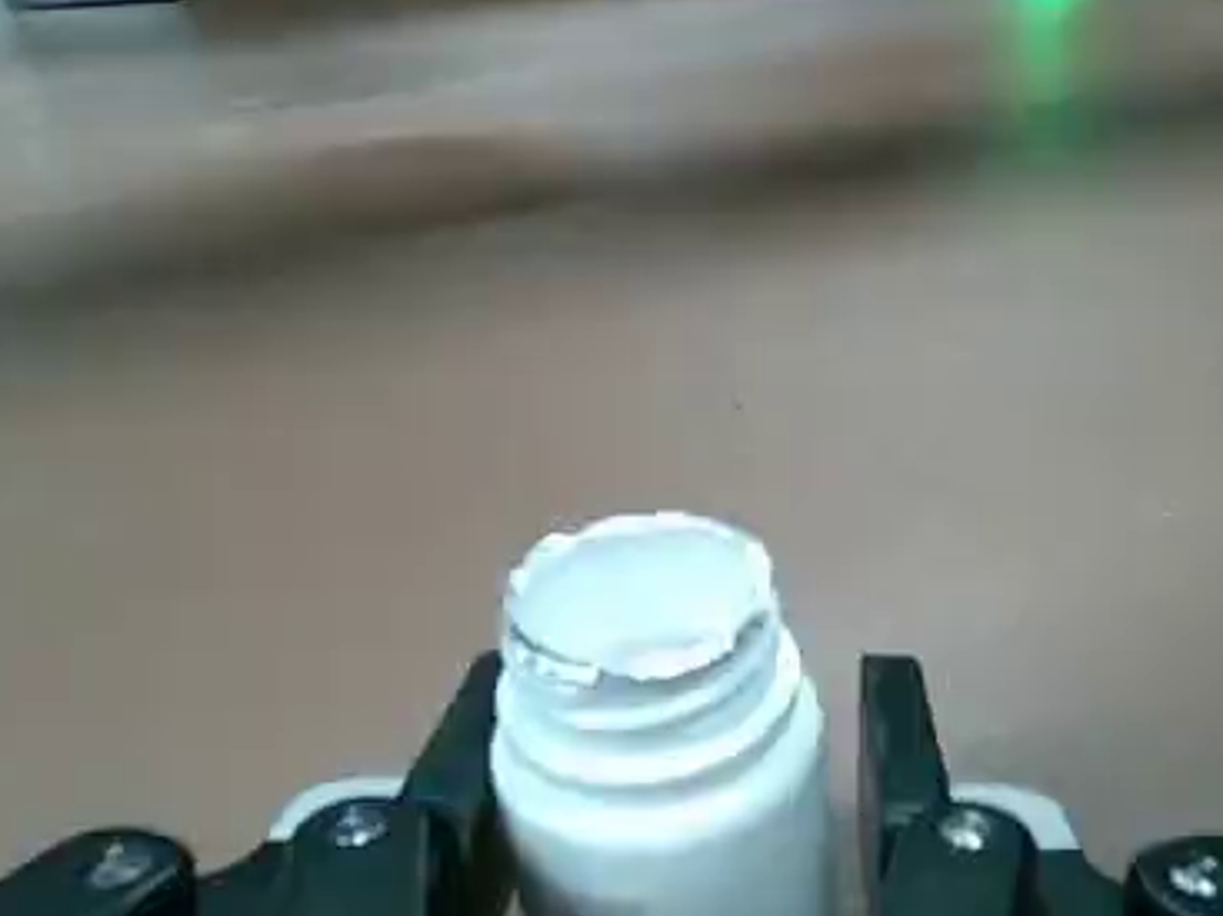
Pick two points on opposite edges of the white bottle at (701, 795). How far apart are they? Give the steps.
Real span ≈ 3.0 cm
Opposite edges: (506, 807), (825, 788)
Span in pixels = √((825 - 506)² + (807 - 788)²) = 320 px
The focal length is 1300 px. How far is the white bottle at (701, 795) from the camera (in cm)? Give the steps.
Distance from the camera = focal length · real span / span in pixels = 1300 · 3.0 / 320 = 12.2 cm
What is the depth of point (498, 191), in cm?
45.9
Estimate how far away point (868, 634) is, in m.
0.205
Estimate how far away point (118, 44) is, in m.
0.879
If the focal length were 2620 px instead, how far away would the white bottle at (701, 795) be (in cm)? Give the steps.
Distance from the camera = focal length · real span / span in pixels = 2620 · 3.0 / 320 = 24.6 cm
